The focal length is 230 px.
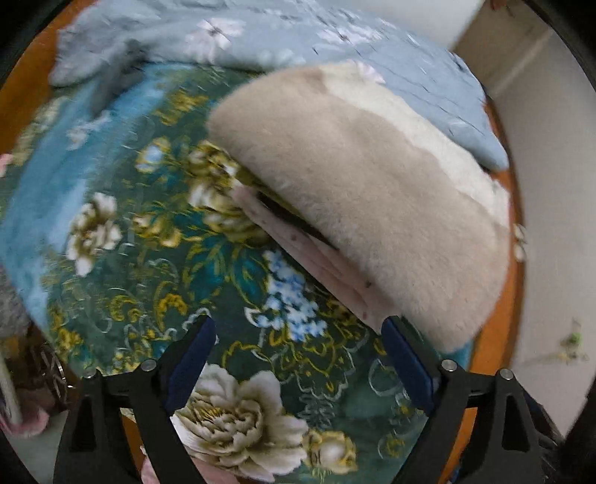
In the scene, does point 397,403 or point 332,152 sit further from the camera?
point 397,403

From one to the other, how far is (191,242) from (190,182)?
106 mm

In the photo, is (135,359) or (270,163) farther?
(135,359)

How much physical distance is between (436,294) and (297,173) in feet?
0.46

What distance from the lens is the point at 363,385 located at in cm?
29.1

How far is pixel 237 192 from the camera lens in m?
0.31

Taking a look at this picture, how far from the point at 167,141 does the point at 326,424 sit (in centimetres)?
57.0

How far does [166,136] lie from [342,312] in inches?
17.79

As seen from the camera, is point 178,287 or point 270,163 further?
point 178,287

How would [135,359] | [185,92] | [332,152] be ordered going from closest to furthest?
[332,152], [135,359], [185,92]

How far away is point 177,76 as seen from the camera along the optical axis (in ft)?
1.33

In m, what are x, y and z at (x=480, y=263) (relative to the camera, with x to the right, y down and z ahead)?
(0.154, 0.009, 0.147)

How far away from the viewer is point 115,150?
0.34 metres

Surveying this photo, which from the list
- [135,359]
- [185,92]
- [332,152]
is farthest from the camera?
[185,92]

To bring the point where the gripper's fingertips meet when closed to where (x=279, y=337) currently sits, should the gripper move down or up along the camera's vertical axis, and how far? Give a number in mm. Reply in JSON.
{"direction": "down", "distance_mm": 84}

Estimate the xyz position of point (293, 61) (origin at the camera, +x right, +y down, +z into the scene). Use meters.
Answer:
(-0.009, -0.437, 0.393)

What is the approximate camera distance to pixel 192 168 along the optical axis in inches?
13.77

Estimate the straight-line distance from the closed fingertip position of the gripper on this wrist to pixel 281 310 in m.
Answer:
0.19

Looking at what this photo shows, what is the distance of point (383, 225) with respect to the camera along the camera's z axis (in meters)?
0.16

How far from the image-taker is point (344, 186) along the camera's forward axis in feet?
0.53

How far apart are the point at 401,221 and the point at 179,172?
0.36 m

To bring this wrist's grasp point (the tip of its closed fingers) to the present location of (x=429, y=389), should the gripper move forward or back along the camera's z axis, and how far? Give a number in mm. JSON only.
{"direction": "back", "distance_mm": 70}

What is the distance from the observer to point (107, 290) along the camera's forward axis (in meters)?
0.29

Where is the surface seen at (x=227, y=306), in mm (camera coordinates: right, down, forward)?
(-99, 77, 306)

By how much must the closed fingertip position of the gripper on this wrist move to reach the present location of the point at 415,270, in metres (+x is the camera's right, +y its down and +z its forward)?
(0.090, -0.021, 0.026)

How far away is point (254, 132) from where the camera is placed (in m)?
0.16

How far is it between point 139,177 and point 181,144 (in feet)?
0.33
